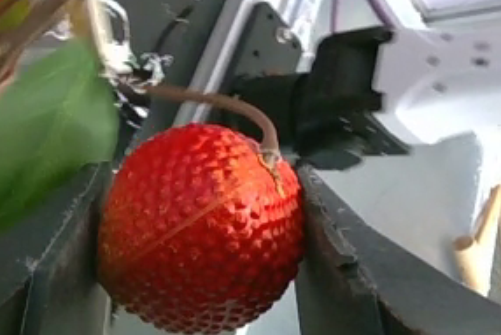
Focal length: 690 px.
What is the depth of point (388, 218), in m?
0.726
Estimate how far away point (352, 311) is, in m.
0.072
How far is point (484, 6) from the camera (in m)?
0.789
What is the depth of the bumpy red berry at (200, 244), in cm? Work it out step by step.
True size ≈ 3.6 cm
Endpoints: (200, 125), (200, 332)
Size in the image = 332 - 125 = 207 px
Distance from the camera = focal length · true size / size in the image = 690 · 3.6 / 207 = 12.0 cm
